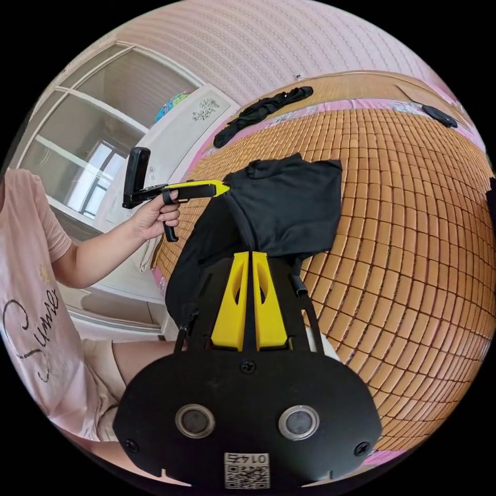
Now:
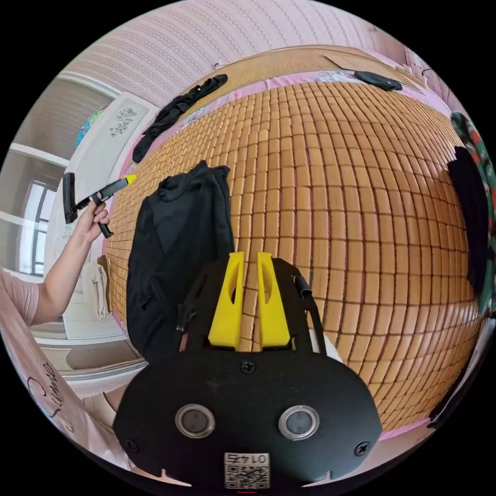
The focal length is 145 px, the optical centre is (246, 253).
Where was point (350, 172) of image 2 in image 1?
[420, 184]
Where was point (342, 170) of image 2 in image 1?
[415, 182]
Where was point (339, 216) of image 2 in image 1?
[412, 213]
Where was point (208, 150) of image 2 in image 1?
[302, 145]
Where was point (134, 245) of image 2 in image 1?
[208, 210]
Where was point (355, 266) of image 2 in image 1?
[423, 254]
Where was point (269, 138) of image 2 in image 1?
[359, 146]
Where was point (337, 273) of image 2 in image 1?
[409, 256]
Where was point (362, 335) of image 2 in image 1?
[423, 319]
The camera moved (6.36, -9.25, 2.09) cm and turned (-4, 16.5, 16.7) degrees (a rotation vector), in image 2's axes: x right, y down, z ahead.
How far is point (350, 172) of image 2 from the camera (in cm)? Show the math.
Match in image 1: (420, 184)
Lens distortion: too large to triangulate
Estimated depth ~ 16.5 cm
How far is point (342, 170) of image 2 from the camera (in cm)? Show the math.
Match in image 1: (415, 182)
Lens distortion: too large to triangulate
Estimated depth ~ 17.0 cm
